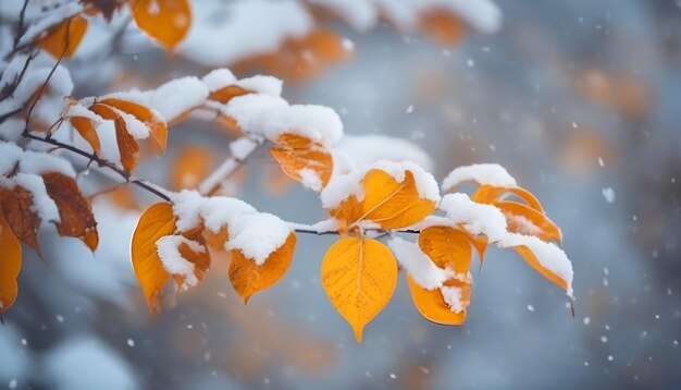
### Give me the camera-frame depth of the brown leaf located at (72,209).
Approximately 46.1 centimeters

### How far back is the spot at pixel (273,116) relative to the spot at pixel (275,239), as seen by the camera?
Approximately 8.1 centimeters

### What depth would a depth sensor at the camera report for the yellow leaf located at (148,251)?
Approximately 44.6 centimeters

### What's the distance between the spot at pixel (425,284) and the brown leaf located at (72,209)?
Approximately 20.1 centimeters

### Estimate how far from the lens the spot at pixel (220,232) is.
Approximately 44.4 centimeters

